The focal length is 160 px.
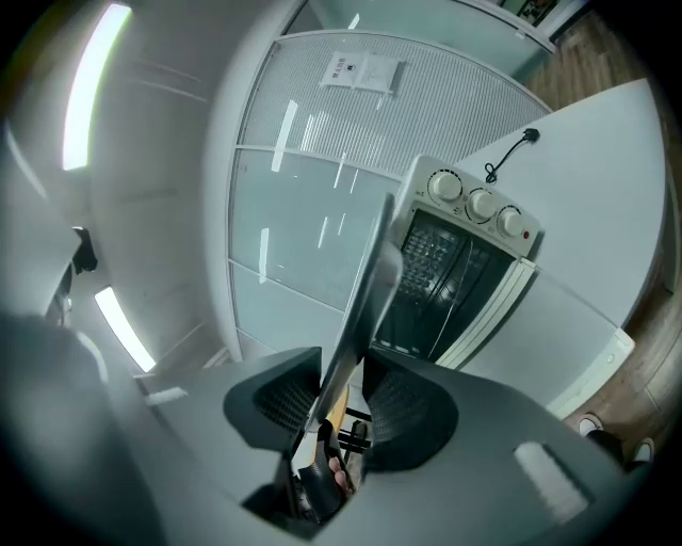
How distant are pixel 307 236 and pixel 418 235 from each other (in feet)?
2.887

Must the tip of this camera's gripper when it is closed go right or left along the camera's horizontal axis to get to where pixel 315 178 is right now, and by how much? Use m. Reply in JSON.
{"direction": "left", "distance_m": 0.175}

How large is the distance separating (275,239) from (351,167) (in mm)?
796

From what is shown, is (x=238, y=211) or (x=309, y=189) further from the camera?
(x=238, y=211)

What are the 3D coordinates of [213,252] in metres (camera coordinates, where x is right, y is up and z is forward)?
(-1.471, 0.212, 1.532)

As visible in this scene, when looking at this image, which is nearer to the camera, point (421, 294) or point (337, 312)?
point (421, 294)

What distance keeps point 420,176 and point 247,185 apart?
1412 millimetres

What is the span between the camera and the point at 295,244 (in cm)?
121.8

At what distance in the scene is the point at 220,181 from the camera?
117.4 cm

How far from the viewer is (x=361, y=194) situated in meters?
0.947

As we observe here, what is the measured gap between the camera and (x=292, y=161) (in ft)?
3.160

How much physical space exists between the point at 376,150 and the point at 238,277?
172.8 cm

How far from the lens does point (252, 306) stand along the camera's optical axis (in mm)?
1690

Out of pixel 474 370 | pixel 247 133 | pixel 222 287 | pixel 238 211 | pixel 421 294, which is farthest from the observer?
pixel 222 287

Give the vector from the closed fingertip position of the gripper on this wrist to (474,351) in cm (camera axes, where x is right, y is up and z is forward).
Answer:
(27.1, -10.9, 14.4)

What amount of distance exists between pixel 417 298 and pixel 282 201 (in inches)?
43.22

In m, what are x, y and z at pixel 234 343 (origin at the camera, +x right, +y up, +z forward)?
(-1.779, -1.199, 2.218)

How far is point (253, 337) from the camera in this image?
6.429ft

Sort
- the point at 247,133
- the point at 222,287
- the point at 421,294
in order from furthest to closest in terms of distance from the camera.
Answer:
the point at 222,287
the point at 247,133
the point at 421,294

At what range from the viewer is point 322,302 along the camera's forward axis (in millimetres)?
1376

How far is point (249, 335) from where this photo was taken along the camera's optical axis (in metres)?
1.967

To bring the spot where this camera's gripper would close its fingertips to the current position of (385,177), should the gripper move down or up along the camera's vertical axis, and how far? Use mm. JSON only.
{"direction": "up", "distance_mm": 611}

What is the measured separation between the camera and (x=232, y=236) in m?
1.374

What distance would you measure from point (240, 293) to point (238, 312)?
369 millimetres

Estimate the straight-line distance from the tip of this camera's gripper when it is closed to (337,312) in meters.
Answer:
1.312

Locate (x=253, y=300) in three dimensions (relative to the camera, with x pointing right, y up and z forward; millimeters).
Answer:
(-1001, -325, 1635)
